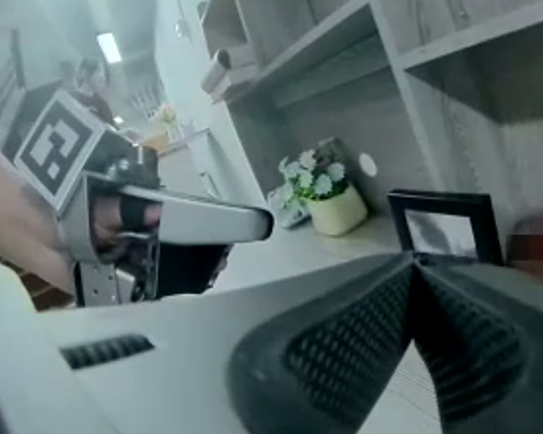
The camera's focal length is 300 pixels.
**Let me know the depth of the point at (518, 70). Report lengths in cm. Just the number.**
20.5

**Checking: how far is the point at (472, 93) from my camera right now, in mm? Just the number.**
239

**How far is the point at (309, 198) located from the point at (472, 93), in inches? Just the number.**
16.4

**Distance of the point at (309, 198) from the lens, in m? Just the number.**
0.627

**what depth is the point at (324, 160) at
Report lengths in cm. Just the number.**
60.6

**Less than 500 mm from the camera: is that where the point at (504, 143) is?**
yes

